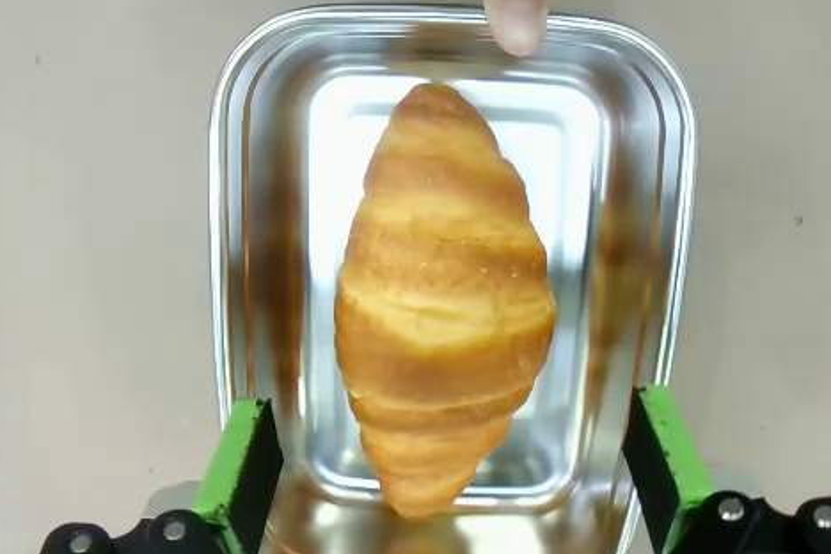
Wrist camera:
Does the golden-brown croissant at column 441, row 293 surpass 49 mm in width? yes
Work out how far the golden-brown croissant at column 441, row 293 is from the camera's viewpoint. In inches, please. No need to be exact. About 7 in from the camera.
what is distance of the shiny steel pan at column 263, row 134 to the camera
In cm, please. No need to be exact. The camera is 18 cm from the shiny steel pan at column 263, row 134.
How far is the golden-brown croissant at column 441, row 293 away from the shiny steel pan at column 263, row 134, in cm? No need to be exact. Best guess: 7 cm.
